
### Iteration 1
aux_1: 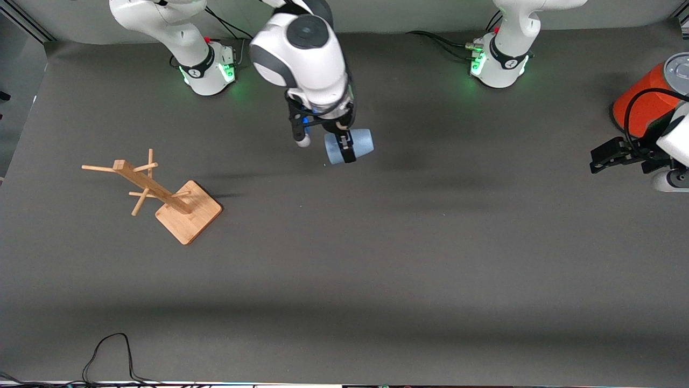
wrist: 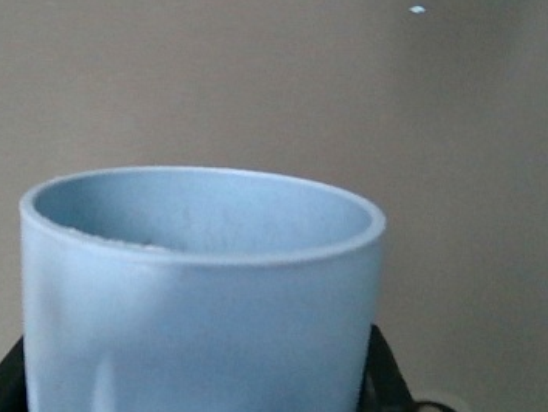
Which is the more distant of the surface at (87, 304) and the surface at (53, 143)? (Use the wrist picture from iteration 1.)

The surface at (53, 143)

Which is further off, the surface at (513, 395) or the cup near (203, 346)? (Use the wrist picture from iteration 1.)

The surface at (513, 395)


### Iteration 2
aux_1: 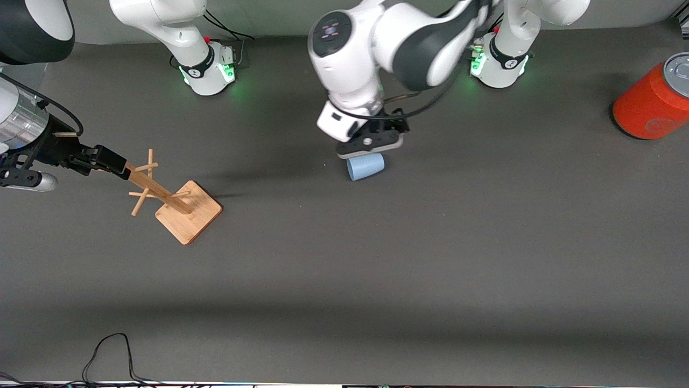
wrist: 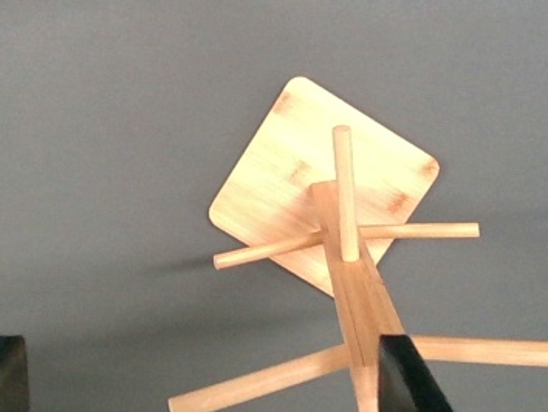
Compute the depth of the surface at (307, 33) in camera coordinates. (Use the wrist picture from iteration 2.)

21.2 inches

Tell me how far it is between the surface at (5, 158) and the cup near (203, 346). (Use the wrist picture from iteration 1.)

14.4 inches

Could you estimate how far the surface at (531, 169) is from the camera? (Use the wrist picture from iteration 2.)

22.4 inches

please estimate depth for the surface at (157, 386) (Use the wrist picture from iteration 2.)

24.5 inches

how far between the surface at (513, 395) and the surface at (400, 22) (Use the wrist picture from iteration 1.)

11.2 inches

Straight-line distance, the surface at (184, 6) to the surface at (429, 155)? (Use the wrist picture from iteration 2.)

10.3 inches

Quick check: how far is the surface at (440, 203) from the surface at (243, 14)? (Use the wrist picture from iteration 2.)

10.0 inches

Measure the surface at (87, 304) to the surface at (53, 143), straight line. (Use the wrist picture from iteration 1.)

13.3 inches

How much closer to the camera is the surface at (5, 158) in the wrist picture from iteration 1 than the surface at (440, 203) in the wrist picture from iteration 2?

6.4 inches

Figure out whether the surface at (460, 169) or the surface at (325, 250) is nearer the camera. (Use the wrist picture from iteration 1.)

The surface at (325, 250)

